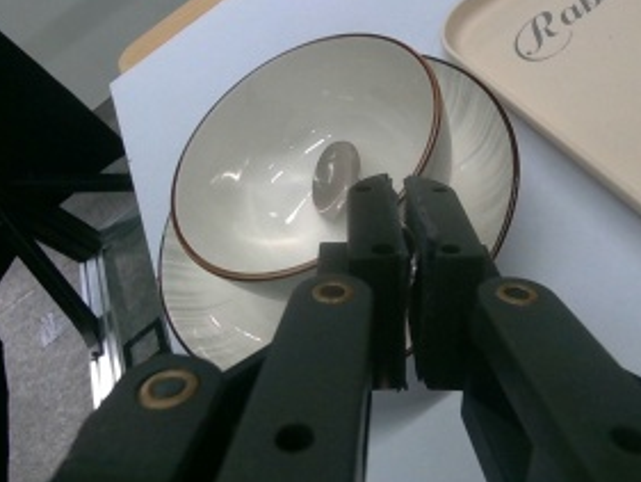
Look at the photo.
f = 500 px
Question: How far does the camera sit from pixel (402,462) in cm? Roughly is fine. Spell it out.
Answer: eighteen centimetres

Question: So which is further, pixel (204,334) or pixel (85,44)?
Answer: pixel (85,44)

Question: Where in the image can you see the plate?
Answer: (477,151)

